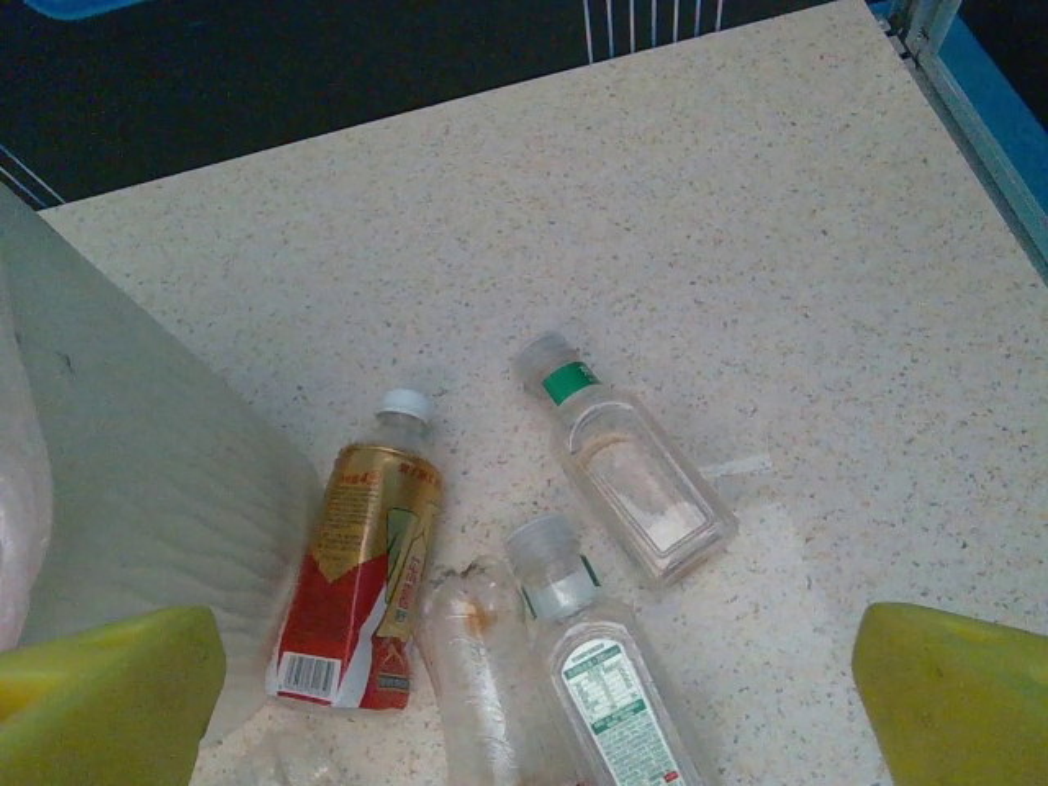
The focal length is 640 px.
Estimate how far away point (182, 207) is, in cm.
56.3
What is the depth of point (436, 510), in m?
0.38
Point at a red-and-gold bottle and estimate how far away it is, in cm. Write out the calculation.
Position in the image: (359, 564)
Edge pixels: (334, 705), (388, 396)
Apparent size = sqrt((388 - 334)^2 + (705 - 396)^2) = 314 px
True size ≈ 17.3 cm
Depth = focal length * true size / apparent size = 640 * 17.3 / 314 = 35.3 cm
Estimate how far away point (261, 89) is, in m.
0.52
